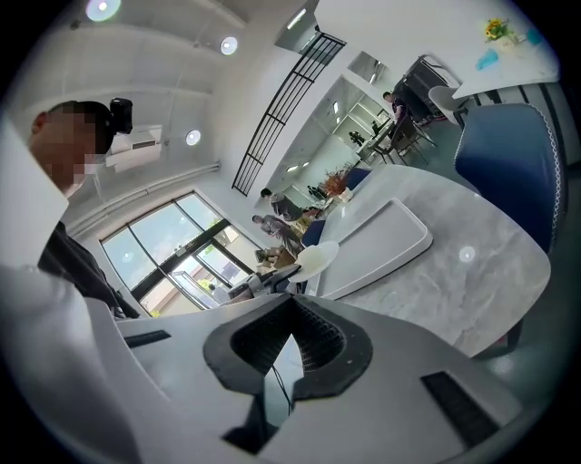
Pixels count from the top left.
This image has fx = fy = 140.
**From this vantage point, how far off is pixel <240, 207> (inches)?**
176.4 inches

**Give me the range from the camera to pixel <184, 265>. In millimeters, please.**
2839 millimeters

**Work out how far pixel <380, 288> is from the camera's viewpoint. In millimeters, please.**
266 millimeters

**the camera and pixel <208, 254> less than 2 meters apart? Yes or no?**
no

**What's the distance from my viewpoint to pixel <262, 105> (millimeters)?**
3144 millimeters

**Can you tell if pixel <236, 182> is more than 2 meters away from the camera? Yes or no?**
yes

